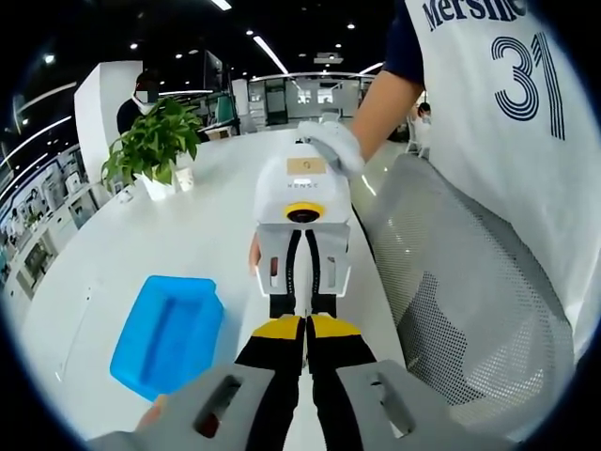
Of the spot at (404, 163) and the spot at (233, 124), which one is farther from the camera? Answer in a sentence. Between the spot at (233, 124) and the spot at (404, 163), the greater distance from the camera belongs to the spot at (233, 124).
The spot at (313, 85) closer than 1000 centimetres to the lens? Yes
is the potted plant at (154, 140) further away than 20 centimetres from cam Yes
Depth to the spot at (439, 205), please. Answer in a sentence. In camera coordinates, the spot at (439, 205) has a depth of 23.0 centimetres.
